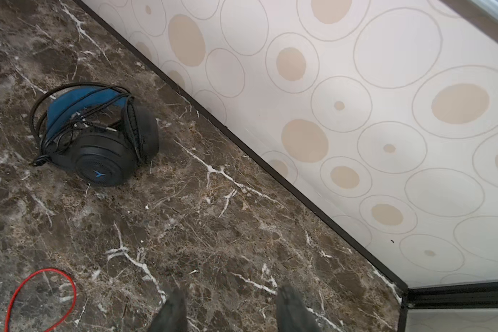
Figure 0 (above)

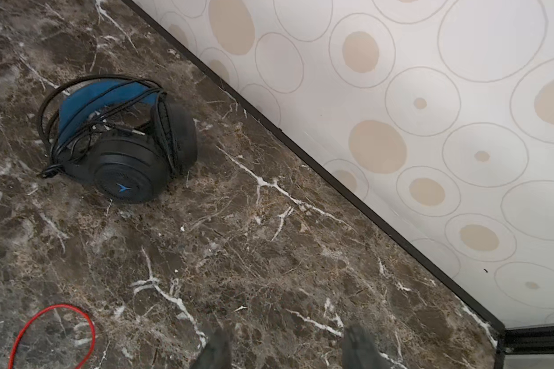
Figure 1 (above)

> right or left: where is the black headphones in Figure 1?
left
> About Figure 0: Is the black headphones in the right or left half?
left
